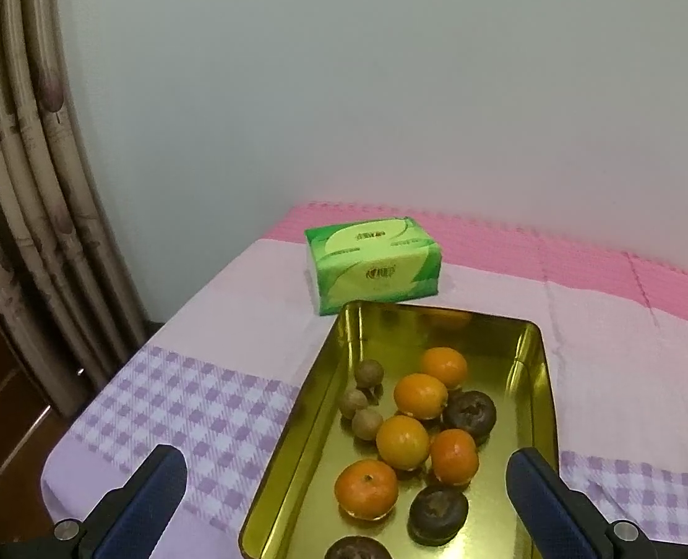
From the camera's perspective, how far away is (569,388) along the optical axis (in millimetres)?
288

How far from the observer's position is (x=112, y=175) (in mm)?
849

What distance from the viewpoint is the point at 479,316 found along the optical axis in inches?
12.33

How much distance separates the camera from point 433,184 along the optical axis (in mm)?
581

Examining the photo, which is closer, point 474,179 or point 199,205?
point 474,179

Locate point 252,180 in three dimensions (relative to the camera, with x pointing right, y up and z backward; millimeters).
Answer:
(-176, 196, -708)

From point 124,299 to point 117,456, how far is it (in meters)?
0.916

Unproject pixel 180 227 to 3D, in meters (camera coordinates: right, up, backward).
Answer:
(-0.387, 0.133, -0.851)

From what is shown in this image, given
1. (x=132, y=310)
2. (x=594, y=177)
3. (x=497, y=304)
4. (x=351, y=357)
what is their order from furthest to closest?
(x=132, y=310), (x=594, y=177), (x=497, y=304), (x=351, y=357)

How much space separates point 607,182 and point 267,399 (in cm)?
54.2

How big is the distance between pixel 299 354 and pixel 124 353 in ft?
3.170

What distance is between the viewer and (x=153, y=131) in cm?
72.6

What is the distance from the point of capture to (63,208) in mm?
814

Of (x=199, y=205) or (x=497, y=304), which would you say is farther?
(x=199, y=205)

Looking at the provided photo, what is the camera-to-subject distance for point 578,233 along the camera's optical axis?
514 millimetres

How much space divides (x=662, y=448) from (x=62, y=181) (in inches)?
50.01

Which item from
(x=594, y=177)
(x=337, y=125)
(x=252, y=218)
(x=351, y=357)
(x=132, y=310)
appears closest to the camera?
(x=351, y=357)

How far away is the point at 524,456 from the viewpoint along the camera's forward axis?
8.9 centimetres

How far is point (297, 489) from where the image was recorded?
231 millimetres

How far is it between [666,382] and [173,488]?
424 mm

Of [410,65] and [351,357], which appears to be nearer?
[351,357]

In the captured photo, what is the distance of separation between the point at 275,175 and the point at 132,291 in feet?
2.288

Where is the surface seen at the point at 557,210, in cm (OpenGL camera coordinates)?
(32.5, 11.6, -51.4)
